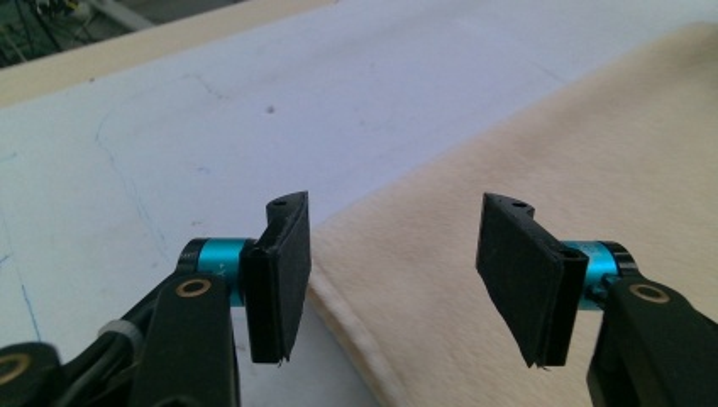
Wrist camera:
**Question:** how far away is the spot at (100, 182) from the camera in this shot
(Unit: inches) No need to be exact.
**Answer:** That's 8 inches.

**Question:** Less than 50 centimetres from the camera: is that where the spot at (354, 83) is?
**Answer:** yes

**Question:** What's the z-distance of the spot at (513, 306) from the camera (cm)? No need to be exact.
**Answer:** Close to 8 centimetres.

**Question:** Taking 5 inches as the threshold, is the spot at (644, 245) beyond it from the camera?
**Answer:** yes

